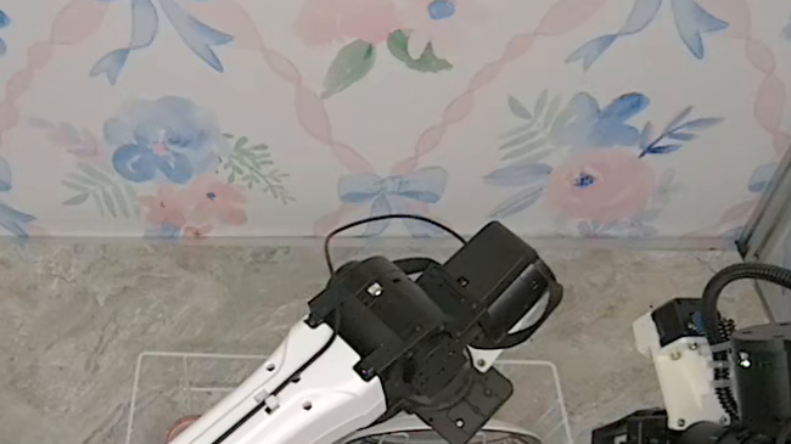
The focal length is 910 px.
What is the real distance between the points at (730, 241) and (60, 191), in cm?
92.3
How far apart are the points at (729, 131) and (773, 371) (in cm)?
70.5
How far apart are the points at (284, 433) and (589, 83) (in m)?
0.762
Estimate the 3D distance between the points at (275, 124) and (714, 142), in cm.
55.2
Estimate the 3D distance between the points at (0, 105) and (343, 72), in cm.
41.6
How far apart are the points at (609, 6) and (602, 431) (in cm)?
53.0
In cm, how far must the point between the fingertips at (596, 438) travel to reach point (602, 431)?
1.6
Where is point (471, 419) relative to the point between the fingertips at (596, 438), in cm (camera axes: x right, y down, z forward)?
-11.3, -2.0, -5.0
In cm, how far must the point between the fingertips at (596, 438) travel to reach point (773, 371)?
20.9
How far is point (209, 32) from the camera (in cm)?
102.9
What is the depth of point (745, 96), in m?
1.090
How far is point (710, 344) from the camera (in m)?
0.626
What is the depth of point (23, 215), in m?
1.240
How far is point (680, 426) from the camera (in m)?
0.639
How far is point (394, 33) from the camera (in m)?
1.032
